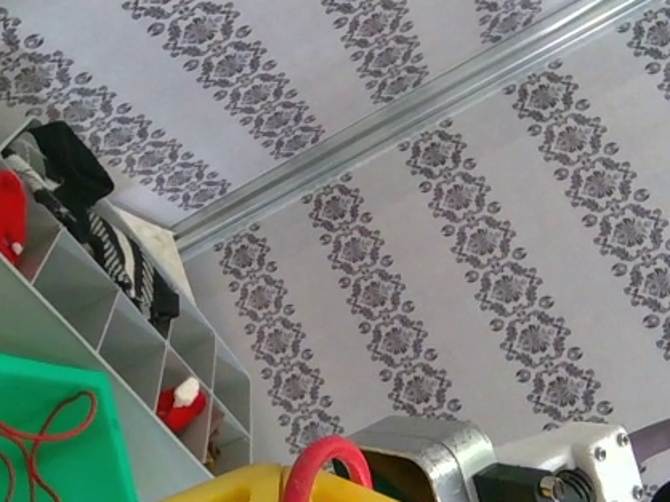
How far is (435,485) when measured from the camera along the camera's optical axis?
0.147 metres

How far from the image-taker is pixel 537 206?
0.719 meters

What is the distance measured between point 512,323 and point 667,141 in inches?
9.77

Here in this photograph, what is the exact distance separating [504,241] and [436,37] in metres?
0.233

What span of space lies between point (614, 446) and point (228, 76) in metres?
0.521

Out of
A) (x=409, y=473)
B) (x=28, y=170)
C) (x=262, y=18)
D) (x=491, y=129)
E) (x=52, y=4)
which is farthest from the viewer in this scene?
(x=491, y=129)

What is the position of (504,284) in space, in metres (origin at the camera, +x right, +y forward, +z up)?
(0.183, 0.709, -0.037)

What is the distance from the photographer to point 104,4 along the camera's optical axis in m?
0.467

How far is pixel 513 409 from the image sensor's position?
2.218ft

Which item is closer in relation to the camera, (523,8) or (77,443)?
(77,443)

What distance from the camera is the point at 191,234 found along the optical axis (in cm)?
80.9

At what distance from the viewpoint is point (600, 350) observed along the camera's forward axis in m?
0.666

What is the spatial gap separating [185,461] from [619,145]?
0.558 metres

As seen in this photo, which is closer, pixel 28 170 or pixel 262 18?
pixel 28 170

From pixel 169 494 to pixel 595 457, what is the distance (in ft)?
1.220

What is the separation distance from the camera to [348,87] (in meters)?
0.703

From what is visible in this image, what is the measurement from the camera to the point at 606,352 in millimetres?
664

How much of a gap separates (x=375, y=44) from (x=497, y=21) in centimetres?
15.0

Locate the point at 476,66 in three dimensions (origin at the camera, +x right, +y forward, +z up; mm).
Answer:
(162, 752, 213)

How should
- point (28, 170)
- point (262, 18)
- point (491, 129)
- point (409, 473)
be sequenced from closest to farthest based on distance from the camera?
point (409, 473) → point (28, 170) → point (262, 18) → point (491, 129)

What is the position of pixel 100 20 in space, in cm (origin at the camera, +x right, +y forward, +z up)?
(-18.3, 47.7, 18.0)

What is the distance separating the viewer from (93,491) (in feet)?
1.165

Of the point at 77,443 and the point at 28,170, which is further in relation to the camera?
the point at 28,170
